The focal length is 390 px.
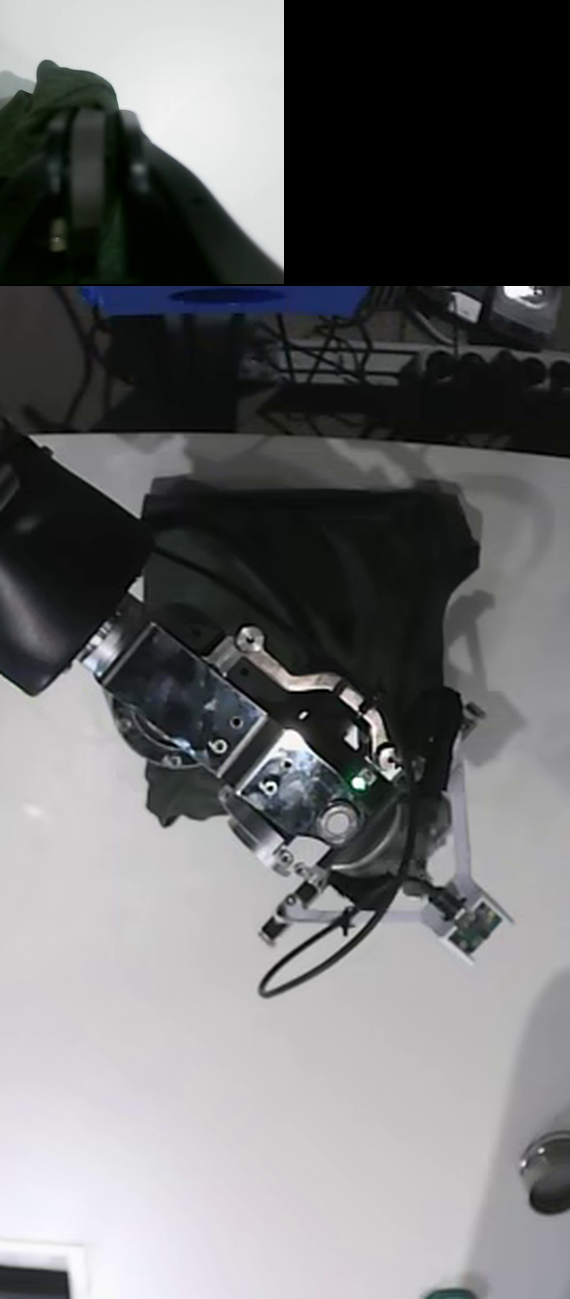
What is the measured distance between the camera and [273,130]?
0.658 ft

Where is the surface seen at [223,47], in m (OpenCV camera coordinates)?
(0.038, -0.044, 0.192)

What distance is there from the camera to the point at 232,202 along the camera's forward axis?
0.198m

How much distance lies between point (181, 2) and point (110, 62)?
4.3 centimetres

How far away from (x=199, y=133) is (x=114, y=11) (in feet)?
0.228

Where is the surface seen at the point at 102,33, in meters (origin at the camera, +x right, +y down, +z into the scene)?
(-0.019, -0.049, 0.179)

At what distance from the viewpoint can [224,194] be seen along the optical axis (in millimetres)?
197

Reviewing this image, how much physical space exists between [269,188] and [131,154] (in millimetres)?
128

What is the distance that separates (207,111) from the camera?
0.630ft

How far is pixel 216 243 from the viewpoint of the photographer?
7.0 cm

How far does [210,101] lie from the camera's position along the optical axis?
19.2cm

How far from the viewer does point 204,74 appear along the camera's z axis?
191 millimetres

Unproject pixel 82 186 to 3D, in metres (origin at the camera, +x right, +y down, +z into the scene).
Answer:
(-0.015, 0.011, 0.092)

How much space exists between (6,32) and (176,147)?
9.4 cm

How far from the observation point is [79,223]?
0.091 meters

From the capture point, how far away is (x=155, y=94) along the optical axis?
0.610 ft
